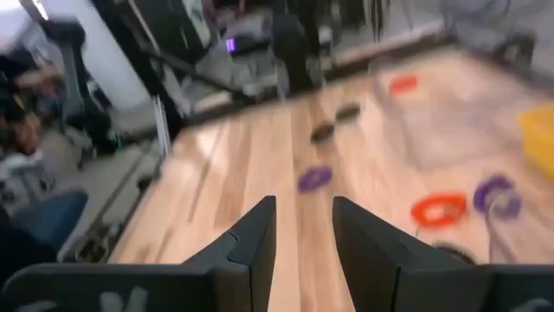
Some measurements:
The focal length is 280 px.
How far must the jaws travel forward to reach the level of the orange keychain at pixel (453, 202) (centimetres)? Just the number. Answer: 19
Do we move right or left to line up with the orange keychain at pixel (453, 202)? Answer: right
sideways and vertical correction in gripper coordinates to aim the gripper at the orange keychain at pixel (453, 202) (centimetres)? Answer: right 19 and down 11
